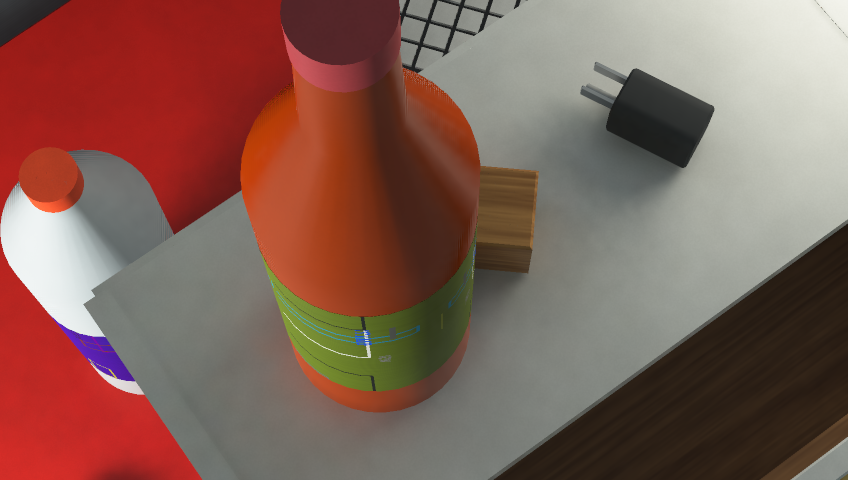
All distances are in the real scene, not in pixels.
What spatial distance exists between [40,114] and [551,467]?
0.562 meters

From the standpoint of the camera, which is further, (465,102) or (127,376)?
(127,376)

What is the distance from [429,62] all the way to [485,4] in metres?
0.061

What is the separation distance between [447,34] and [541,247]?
499mm

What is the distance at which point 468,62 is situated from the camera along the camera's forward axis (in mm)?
739

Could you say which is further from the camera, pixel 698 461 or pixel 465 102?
pixel 698 461

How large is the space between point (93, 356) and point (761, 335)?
44.0 cm

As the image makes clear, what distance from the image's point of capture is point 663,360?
79.8 cm

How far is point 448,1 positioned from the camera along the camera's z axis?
1.198 metres

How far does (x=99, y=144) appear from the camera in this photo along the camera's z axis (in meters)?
1.181

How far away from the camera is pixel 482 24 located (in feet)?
3.911

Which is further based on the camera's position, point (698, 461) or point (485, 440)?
point (698, 461)

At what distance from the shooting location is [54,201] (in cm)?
83.8

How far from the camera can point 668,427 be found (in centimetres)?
78.8

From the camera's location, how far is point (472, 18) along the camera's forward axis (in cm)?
119.0

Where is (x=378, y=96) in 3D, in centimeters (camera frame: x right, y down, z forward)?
(-1.2, -3.8, 43.8)

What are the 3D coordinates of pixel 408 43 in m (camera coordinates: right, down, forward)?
(-0.011, -0.140, 1.185)

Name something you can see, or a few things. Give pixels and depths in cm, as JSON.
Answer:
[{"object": "charger", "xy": [653, 114], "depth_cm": 70.0}]
